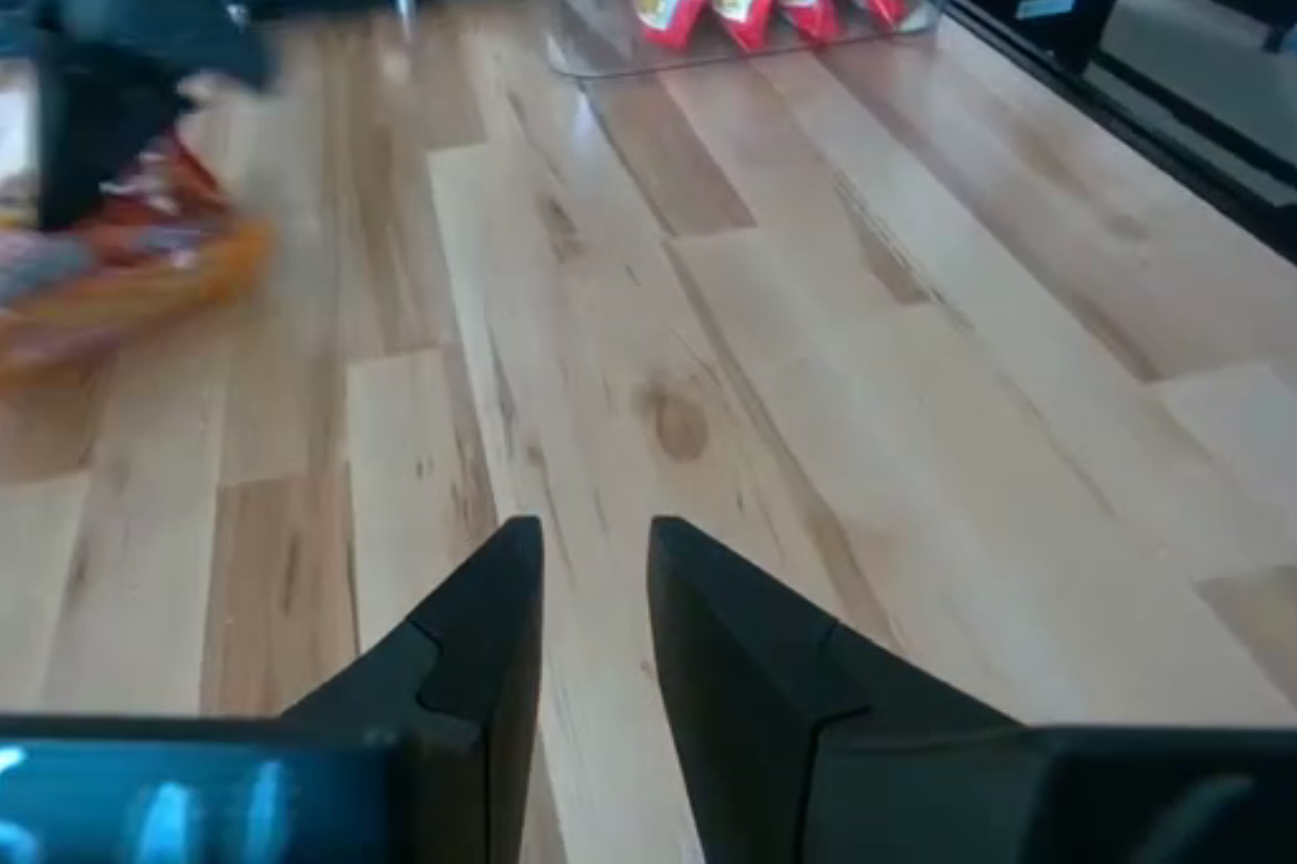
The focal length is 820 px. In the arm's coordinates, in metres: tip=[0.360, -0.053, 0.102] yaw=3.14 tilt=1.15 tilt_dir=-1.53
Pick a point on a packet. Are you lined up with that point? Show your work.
Packet: at (56, 272)
Going straight down, the gripper lands at: (617, 848)
Offset right in the image ~ -0.199 m
Offset up in the image ~ 0.197 m
Image right, in the arm's axes = (cos(yaw), sin(yaw)) = (cos(3.14), sin(3.14)) = (-1.000, 0.002)
Image up, in the arm's axes = (-sin(yaw), cos(yaw)) = (-0.002, -1.000)
Move = offset right * image right + offset up * image up = -0.199 * (-1.000, 0.002) + 0.197 * (-0.002, -1.000) = (0.199, -0.197) m
New position = tip + move = (0.360, -0.053) + (0.199, -0.197) = (0.559, -0.250) m
Distance to move = sqrt(0.199**2 + (-0.197)**2) = 0.280 m
Lined up (within 0.02 m)? 0.280 >= 0.02, so no
